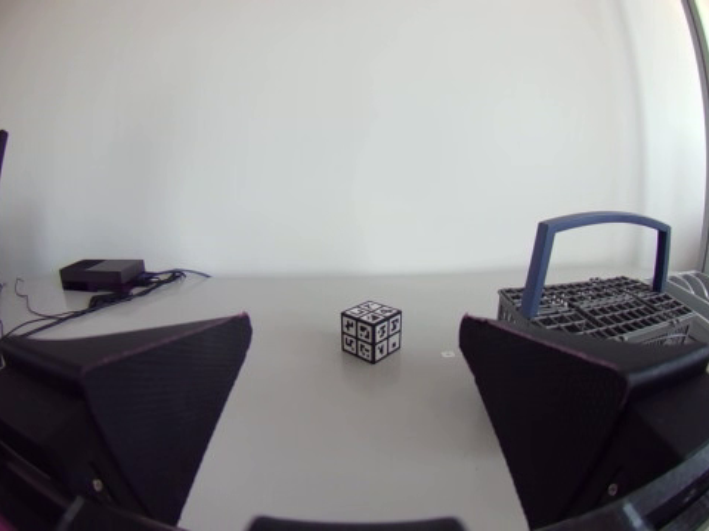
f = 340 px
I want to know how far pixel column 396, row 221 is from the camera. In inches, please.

about 31.1 inches

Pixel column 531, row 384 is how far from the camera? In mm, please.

about 72 millimeters

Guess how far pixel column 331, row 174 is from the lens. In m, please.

about 0.755 meters

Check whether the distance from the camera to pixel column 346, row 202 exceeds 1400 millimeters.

no

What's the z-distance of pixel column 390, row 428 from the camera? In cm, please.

about 31.3 centimeters

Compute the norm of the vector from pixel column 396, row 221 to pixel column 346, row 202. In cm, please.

about 12.8 centimeters

